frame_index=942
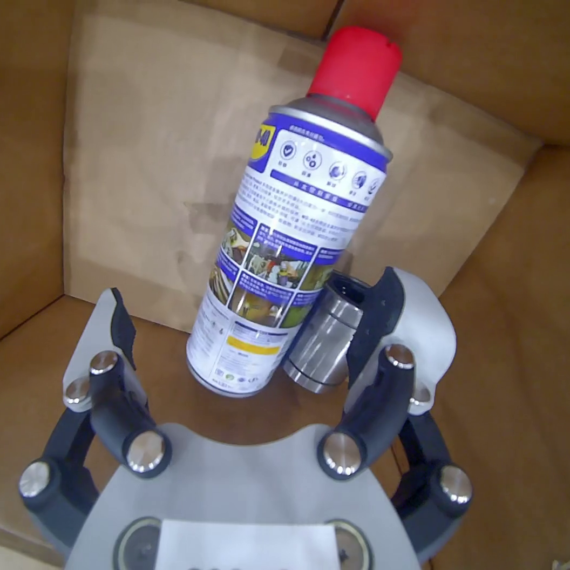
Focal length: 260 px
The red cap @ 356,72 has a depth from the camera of 10 cm.
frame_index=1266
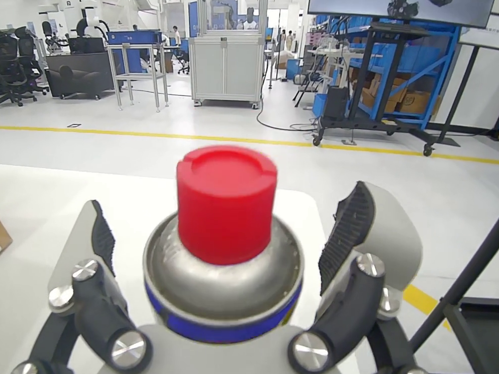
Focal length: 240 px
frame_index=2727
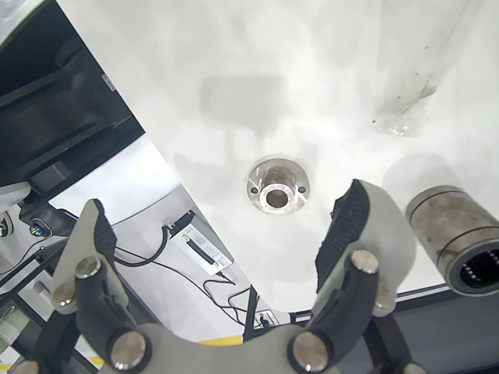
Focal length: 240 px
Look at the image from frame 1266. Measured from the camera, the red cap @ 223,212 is 7 cm away.
